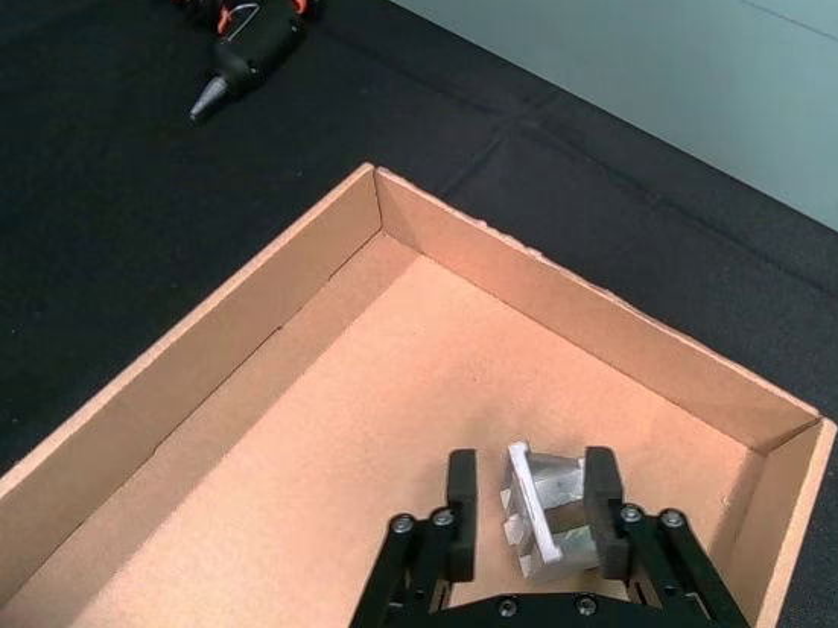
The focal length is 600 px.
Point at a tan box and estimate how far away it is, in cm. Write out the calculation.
Location: (221, 490)
Edges: (96, 396), (790, 396)
Span in the image = 790 - 96 = 694 px
Real span ≈ 22.8 cm
Depth = focal length * real span / span in the image = 600 * 22.8 / 694 = 19.7 cm
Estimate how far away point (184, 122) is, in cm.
31.7
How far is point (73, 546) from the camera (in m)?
0.195
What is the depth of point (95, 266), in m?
0.261
